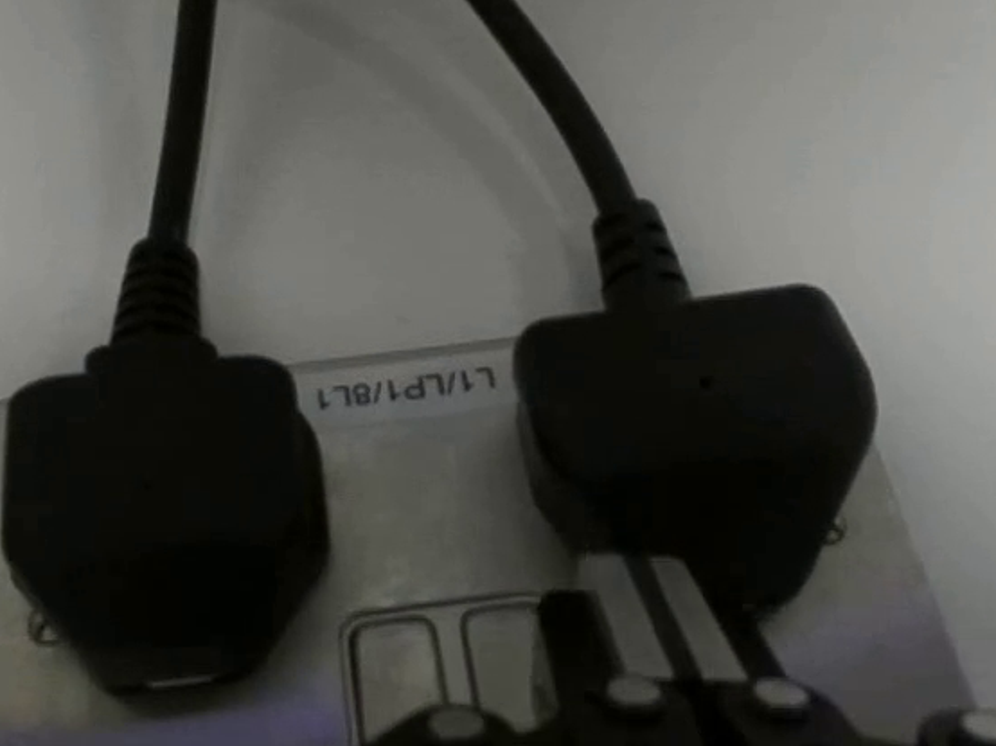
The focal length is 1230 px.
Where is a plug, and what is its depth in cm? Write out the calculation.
Position in the image: (168, 527)
Edges: (26, 596), (292, 379)
Size in the image = sqrt((292 - 26)^2 + (596 - 379)^2) = 343 px
Physical size: about 5.0 cm
Depth = focal length * physical size / size in the image = 1230 * 5.0 / 343 = 17.9 cm
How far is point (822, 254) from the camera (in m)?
0.22
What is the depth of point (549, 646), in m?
0.14
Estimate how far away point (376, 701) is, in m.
0.18
